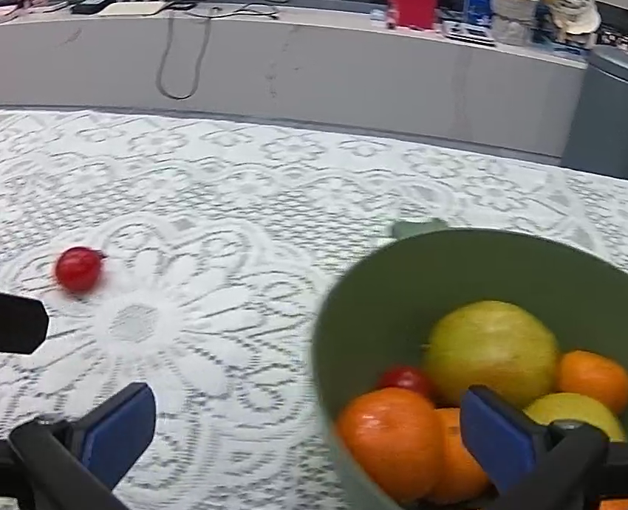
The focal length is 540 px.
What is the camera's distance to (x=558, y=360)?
0.258 metres

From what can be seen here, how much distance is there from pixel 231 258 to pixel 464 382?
195 millimetres

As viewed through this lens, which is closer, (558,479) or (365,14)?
(558,479)

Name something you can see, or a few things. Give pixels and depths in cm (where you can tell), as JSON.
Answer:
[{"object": "green bowl", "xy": [540, 266], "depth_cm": 28.4}, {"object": "long TV bench", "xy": [244, 59], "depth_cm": 154.0}, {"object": "cherry tomato", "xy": [405, 378]}, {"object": "grey bin", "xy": [618, 118], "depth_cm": 126.7}]

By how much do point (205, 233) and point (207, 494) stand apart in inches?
8.55

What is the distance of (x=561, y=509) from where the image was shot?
0.223 ft

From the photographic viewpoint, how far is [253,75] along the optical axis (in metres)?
1.565

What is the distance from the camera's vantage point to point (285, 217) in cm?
43.8

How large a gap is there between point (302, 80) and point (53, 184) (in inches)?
47.43

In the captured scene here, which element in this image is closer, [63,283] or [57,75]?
[63,283]

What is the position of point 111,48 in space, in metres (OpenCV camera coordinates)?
(-0.622, -0.640, 1.551)

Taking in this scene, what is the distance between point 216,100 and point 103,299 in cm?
138.0

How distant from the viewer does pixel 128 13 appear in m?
1.513

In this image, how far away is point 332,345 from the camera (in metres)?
0.234

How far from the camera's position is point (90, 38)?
5.046 ft

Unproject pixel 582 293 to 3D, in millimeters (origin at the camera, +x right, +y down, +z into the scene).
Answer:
(146, 21, 276)

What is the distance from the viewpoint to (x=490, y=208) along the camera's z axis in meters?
0.476

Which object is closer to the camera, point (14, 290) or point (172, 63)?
point (14, 290)
